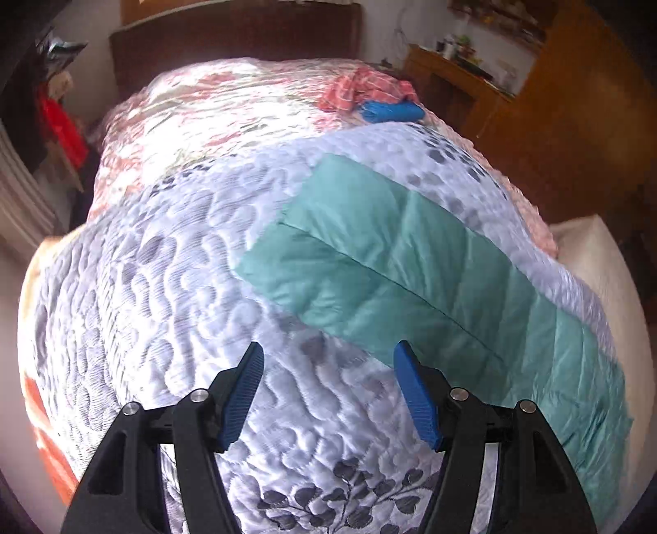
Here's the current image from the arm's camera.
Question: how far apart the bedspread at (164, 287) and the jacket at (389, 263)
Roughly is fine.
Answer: It's about 13 centimeters.

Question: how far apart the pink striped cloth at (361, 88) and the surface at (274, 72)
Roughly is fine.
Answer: It's about 74 centimeters.

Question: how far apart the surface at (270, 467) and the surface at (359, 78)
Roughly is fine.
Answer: It's about 122 centimeters.

